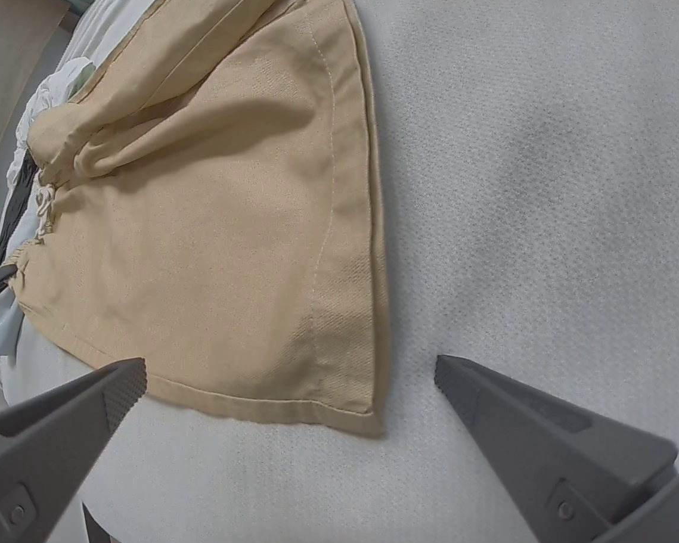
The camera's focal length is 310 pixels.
Relative to the camera, pixel 364,402 sits at a depth of 3.9 in.
Looking through the camera, pixel 540,166 is about 3.3 in away.
The camera sees pixel 461,77 at a depth of 3.8 in.
Pixel 436,375 appears at a camera distance of 3.8 in.
